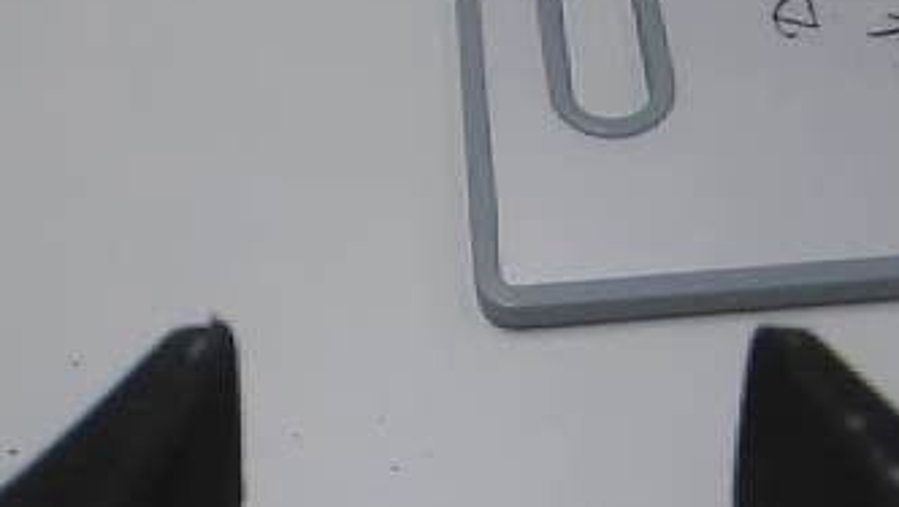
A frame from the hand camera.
Query: How far forward until the jaws are level with the board at pixel column 832, row 261?
Result: 23.6 centimetres
Query: How far sideways must you move the gripper to be aligned with the board at pixel column 832, row 261?
Result: Right: 10.2 centimetres
